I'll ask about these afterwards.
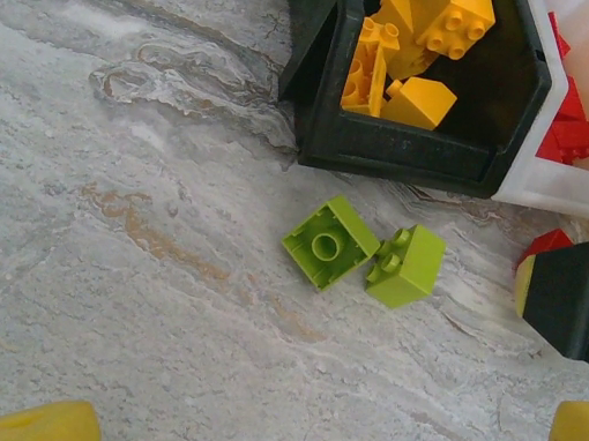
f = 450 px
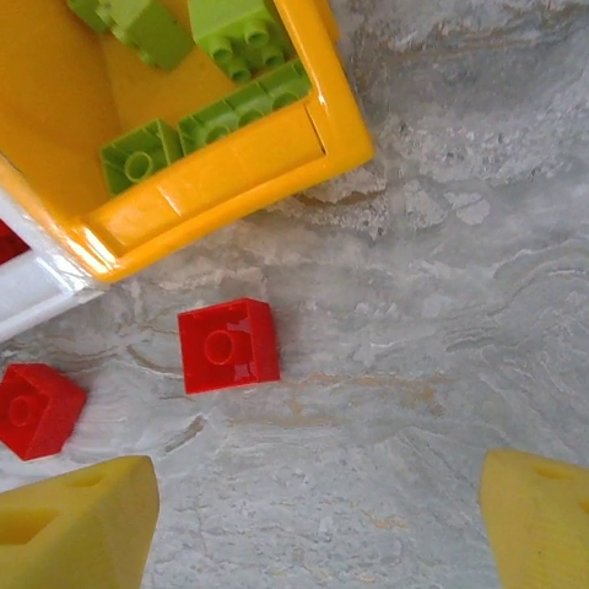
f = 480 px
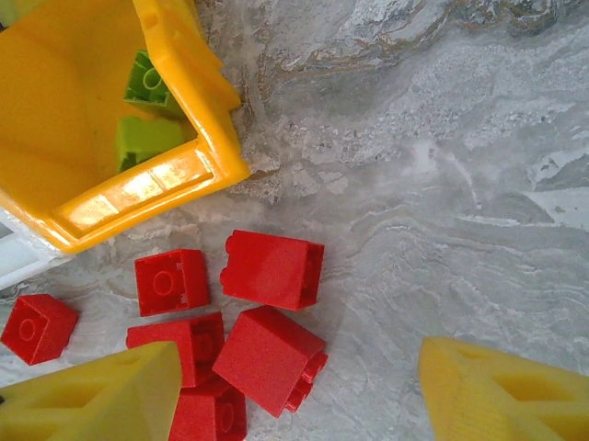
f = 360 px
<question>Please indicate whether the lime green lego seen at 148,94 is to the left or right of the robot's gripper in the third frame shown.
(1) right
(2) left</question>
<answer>2</answer>
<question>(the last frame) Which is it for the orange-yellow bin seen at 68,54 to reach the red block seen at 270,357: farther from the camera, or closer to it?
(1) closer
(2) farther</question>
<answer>1</answer>
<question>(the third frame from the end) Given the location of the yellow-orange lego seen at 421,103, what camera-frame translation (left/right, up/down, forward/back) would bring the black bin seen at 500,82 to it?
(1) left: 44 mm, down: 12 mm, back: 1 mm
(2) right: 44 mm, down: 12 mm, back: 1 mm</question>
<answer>1</answer>
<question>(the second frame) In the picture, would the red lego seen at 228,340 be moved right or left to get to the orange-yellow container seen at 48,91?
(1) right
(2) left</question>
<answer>2</answer>
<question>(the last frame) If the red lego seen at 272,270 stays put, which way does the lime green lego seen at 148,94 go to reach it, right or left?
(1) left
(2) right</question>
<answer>2</answer>
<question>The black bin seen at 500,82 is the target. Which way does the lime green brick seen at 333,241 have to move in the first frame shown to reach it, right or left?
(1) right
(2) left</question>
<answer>1</answer>
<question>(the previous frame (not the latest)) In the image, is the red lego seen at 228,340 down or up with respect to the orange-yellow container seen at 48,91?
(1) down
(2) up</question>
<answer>1</answer>
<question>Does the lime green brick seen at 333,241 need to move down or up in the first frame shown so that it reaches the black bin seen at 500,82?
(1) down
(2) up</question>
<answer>2</answer>
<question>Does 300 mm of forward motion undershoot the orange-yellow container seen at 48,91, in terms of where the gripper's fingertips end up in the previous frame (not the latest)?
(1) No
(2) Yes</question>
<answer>1</answer>
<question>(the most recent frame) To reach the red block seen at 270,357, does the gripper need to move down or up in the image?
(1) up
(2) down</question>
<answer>2</answer>
